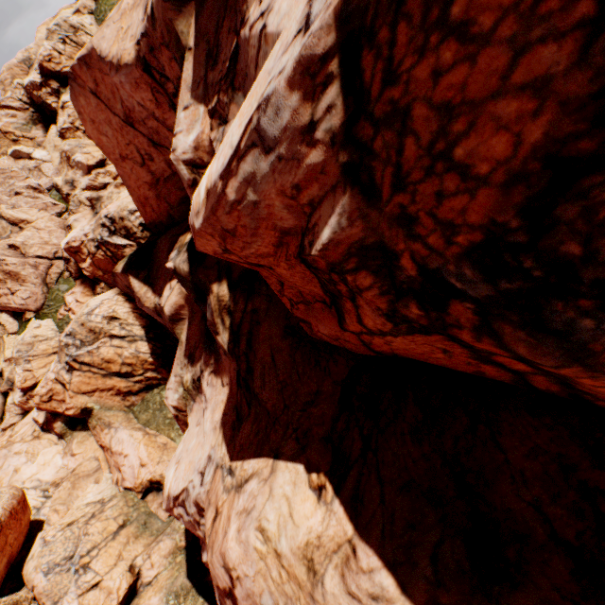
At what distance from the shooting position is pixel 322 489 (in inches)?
324

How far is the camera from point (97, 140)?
2306 cm

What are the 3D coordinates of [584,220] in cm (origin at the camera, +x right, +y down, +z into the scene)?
(292, -85, 313)

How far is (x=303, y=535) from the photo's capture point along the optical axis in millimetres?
7875

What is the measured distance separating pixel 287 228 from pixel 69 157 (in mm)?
47149

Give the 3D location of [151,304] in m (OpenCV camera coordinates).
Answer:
(-11.99, 0.19, 24.05)

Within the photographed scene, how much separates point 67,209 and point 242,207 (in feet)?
149

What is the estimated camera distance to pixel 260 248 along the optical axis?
7547 millimetres

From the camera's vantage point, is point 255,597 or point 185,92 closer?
point 255,597

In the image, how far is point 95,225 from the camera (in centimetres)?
3138

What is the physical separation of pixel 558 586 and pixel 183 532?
908 inches

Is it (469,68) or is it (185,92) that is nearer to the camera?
(469,68)

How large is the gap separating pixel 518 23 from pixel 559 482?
7.84m

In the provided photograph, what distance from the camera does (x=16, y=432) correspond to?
2998 cm

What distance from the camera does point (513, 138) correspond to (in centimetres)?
293

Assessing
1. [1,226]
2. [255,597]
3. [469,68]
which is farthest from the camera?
[1,226]

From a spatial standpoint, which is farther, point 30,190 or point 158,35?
point 30,190

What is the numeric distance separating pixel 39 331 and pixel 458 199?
42.0 meters

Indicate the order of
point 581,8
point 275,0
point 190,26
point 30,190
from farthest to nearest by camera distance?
point 30,190 > point 190,26 > point 275,0 > point 581,8

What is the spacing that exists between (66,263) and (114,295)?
1009cm

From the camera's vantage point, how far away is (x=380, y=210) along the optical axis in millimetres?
4863

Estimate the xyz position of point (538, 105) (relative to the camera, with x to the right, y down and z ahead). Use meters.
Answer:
(2.09, -1.75, 2.68)

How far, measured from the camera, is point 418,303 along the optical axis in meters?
4.97
